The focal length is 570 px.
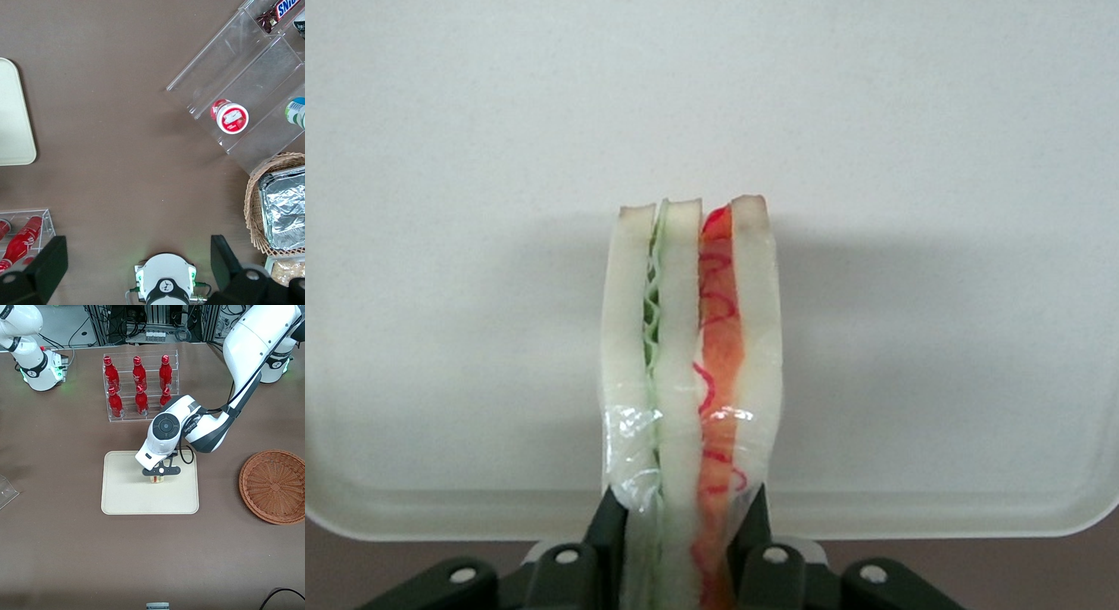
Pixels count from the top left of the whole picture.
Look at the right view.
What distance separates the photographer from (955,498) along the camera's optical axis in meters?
0.268

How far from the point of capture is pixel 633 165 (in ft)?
0.721

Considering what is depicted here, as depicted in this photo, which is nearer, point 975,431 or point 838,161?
point 838,161

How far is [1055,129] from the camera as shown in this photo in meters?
0.223

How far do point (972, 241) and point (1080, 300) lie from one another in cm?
5.9

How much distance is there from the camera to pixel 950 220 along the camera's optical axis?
23.1cm

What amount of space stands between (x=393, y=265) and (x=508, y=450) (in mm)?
89

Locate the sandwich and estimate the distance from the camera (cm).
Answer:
(694, 410), 13.2 cm

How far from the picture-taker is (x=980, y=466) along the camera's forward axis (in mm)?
263

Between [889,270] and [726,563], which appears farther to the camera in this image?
[889,270]

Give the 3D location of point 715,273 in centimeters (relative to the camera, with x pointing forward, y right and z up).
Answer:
(14.3, 0.1, 0.8)

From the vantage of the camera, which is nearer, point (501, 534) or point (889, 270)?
point (889, 270)

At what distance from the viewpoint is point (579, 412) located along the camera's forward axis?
0.246 m

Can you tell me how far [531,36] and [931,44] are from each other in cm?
14.6

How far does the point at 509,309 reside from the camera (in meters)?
0.233

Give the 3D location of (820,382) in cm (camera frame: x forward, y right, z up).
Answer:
(24.8, 4.8, -3.4)

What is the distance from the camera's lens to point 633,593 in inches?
5.20
